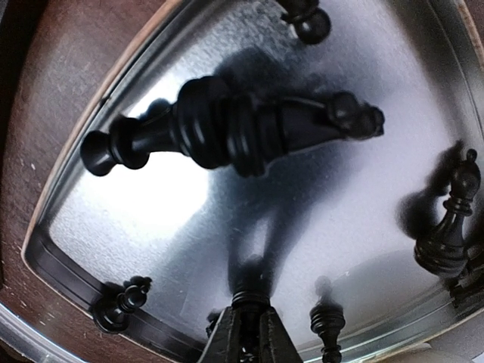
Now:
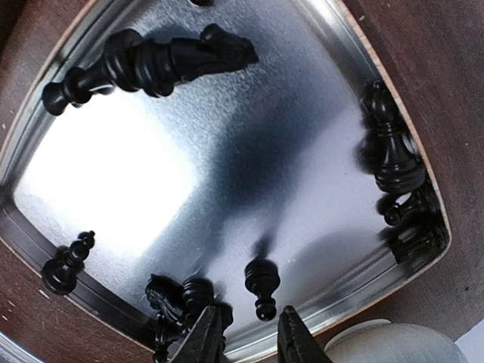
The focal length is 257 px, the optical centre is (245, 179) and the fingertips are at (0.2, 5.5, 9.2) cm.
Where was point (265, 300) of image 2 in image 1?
[332, 348]
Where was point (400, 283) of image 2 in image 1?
[451, 324]
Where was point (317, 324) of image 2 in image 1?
[368, 353]
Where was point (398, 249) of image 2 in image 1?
[458, 295]
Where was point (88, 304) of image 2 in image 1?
[140, 338]
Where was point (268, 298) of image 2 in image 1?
[334, 346]
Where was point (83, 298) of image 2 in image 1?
[134, 332]
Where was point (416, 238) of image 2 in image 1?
[476, 285]
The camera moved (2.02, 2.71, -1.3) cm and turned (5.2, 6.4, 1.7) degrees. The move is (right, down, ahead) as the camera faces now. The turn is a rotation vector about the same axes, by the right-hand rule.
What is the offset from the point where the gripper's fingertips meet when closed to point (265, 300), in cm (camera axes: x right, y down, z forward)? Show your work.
Same point in image 1: (332, 348)
Lens distortion: too large to triangulate
Depth ≈ 9.7 cm
Right of the camera ≈ 0.8 cm
Down from the camera ≈ 4.9 cm
Offset = (right, down, depth) - fingertips = (0.8, 4.9, 9.7) - (0.2, 5.5, 9.2) = (0.6, -0.6, 0.5) cm
Between the fingers? maybe
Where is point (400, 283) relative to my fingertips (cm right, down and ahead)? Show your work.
Same point in image 1: (451, 324)
Lens distortion: too large to triangulate
Depth ≈ 10.3 cm
Right of the camera ≈ 7.6 cm
Down from the camera ≈ 5.1 cm
Offset = (right, down, depth) - fingertips = (7.6, 5.1, 10.3) - (0.2, 5.5, 9.2) = (7.4, -0.4, 1.1) cm
Between the fingers? no
